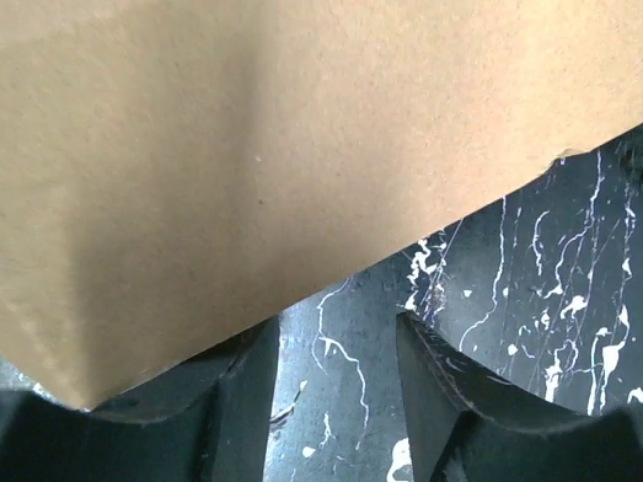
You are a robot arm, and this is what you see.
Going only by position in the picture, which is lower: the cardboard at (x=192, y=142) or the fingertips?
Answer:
The fingertips are lower in the picture.
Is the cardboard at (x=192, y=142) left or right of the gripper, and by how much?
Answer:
The left-right offset of the cardboard at (x=192, y=142) with respect to the end effector is 2.2 cm left.
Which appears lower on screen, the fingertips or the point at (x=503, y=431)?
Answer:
The point at (x=503, y=431) is lower in the 2D image.
